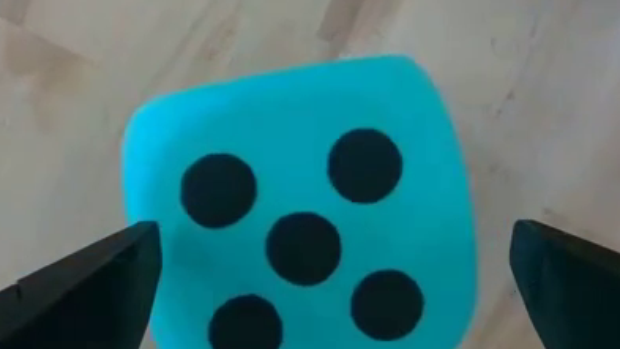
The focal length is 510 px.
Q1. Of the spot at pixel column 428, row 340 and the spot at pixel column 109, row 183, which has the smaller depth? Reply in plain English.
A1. Going with the spot at pixel column 428, row 340.

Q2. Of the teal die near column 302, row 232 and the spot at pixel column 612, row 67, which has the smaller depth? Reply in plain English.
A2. Going with the teal die near column 302, row 232.

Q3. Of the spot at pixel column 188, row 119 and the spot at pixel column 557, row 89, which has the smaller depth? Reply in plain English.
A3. Going with the spot at pixel column 188, row 119.

